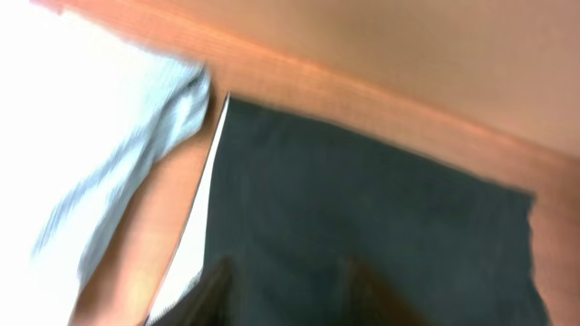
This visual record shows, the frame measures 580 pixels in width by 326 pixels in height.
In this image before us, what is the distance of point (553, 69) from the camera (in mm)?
319

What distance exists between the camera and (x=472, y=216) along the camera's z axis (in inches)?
16.82

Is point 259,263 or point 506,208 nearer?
point 259,263

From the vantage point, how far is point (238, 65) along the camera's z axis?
0.355 metres

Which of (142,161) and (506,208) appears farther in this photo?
(506,208)

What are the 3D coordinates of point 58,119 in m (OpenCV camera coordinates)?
(-0.194, -0.037, 0.243)

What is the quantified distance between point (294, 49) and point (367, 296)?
0.345 m

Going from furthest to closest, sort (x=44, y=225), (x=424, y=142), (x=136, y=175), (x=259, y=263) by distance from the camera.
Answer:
(x=424, y=142)
(x=259, y=263)
(x=136, y=175)
(x=44, y=225)

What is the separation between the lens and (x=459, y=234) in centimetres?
41.2

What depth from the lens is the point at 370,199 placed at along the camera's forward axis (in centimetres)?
37.6

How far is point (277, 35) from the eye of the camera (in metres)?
0.343

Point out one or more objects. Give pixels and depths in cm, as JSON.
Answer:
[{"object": "pale blue cloth", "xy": [82, 163], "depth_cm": 23.8}]

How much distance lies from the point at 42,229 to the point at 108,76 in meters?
0.140

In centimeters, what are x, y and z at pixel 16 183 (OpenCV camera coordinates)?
(-21.3, 1.5, 22.7)

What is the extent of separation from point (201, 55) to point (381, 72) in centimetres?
22.7

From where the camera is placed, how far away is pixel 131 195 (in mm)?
293

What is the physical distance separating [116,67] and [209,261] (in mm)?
210

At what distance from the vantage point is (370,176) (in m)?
0.381
